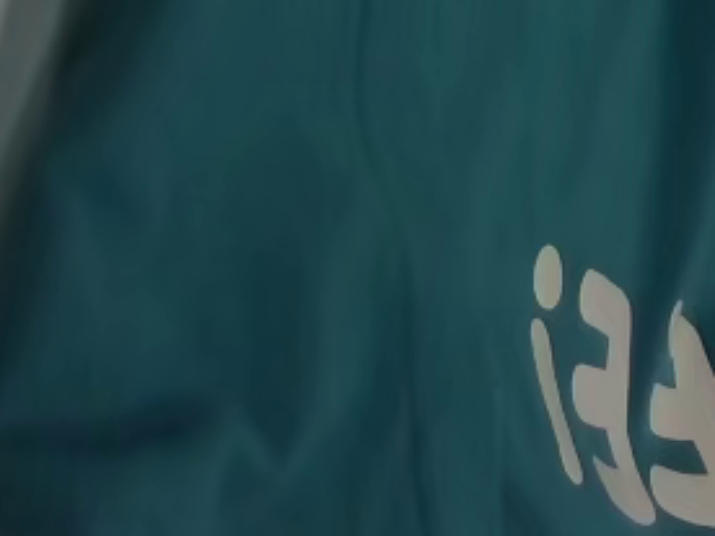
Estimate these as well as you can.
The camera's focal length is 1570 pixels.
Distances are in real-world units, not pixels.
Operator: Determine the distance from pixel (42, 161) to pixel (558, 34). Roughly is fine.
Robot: Approx. 0.17 metres
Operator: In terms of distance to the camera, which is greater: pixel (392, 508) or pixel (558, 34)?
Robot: Pixel (558, 34)
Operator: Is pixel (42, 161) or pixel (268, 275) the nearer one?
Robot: Pixel (42, 161)
